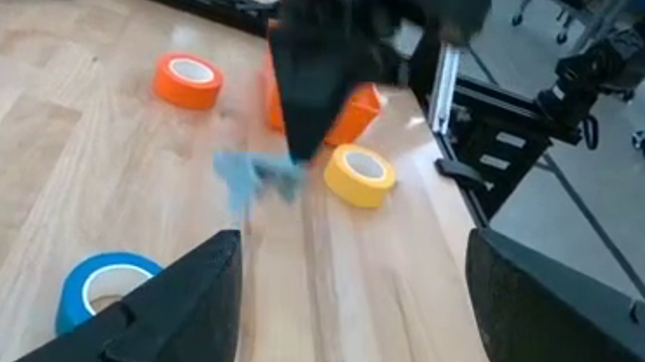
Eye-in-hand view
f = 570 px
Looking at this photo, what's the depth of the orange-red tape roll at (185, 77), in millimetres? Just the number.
509

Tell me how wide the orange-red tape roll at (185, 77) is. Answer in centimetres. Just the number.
5.9

